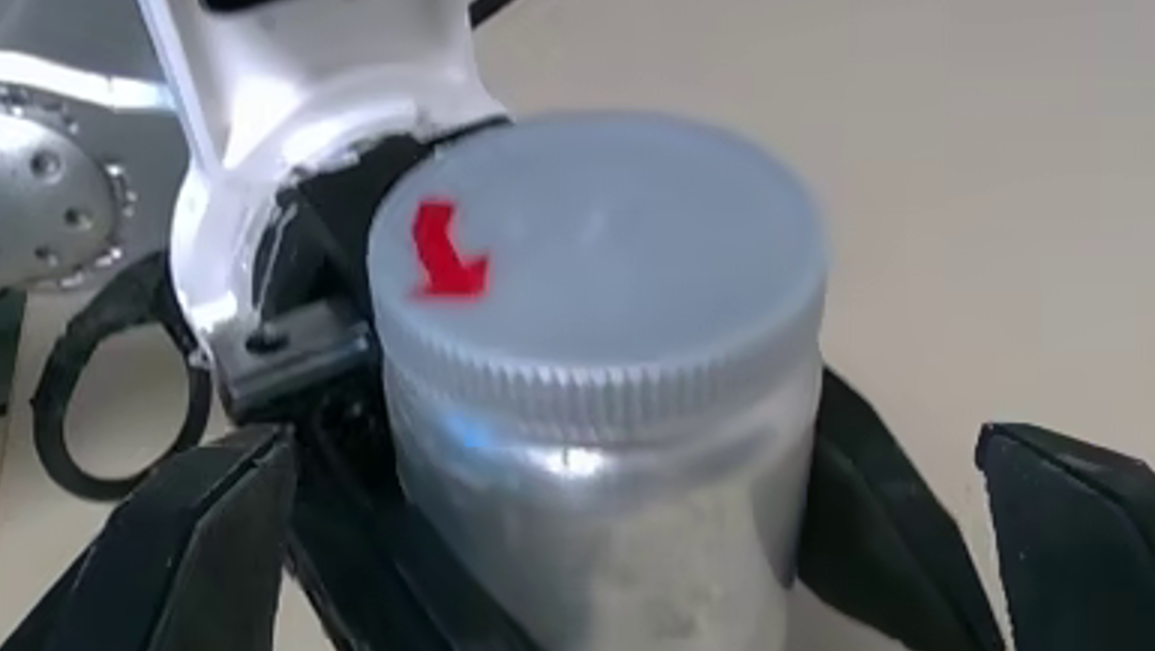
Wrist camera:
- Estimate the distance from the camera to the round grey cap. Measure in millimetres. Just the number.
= 129
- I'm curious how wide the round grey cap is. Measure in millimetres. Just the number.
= 49
